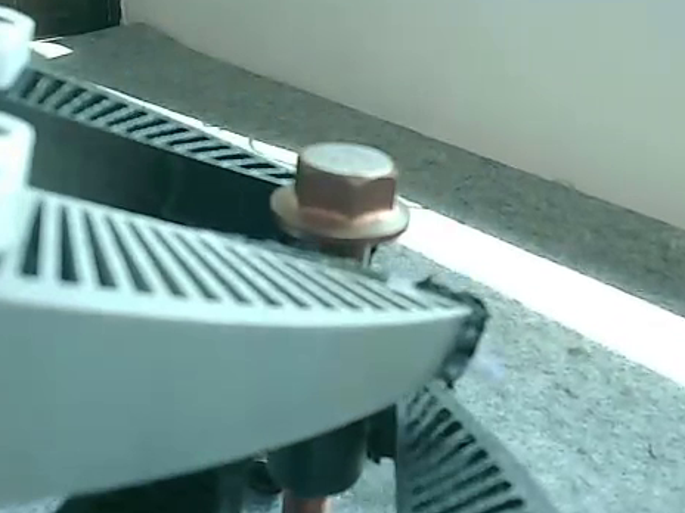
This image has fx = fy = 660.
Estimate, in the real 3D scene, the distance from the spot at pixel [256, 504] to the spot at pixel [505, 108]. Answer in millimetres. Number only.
355
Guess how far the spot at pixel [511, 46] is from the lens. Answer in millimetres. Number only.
474
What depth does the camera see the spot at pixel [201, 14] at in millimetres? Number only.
661
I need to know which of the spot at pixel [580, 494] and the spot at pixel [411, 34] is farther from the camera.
spot at pixel [411, 34]
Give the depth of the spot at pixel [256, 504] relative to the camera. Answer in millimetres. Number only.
248
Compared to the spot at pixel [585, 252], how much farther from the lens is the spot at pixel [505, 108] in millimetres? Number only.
83
